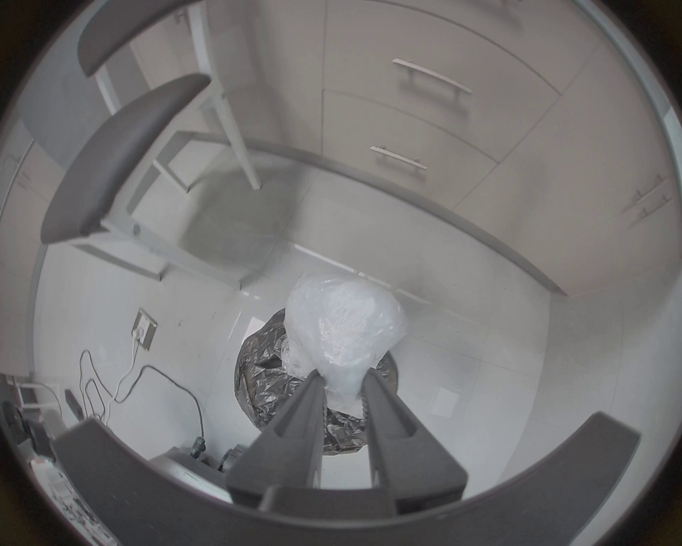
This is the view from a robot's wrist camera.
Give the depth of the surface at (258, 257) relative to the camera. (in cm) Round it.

54 centimetres

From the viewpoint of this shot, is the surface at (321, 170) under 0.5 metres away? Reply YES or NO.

NO

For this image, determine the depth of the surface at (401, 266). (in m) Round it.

0.58 metres

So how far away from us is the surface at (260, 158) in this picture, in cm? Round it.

65 centimetres

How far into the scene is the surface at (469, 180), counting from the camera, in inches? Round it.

16 inches

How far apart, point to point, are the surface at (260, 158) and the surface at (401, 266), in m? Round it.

0.70 metres

